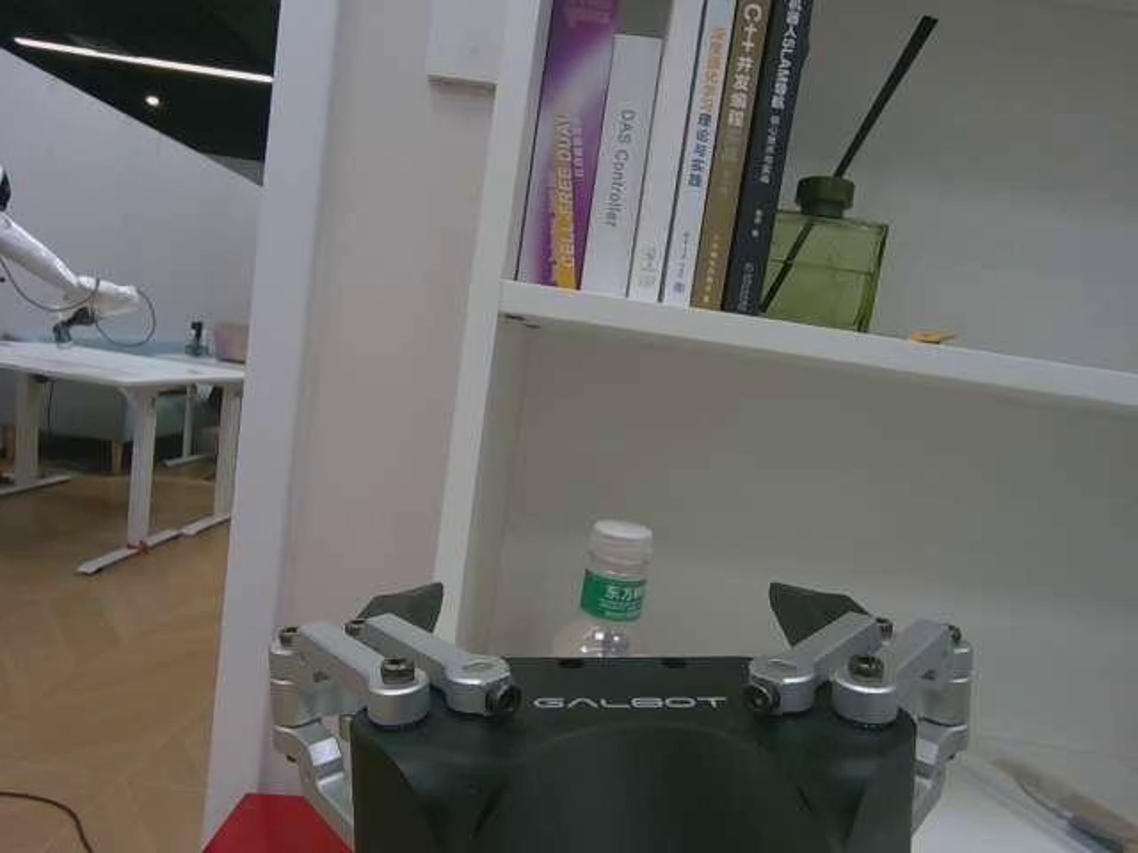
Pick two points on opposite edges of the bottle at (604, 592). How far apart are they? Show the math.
Physical span ≈ 3.9 cm
Edges: (581, 586), (643, 602)
Span in the image = √((643 - 581)² + (602 - 586)²) = 64 px
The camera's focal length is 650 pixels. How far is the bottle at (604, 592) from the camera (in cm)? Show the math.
Distance = focal length · physical span / span in the image = 650 · 3.9 / 64 = 39.6 cm
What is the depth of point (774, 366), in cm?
55.9
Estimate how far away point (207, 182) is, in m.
4.152
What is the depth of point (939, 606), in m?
0.575
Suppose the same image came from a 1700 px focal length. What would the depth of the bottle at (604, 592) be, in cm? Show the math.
Distance = focal length · physical span / span in the image = 1700 · 3.9 / 64 = 103.6 cm
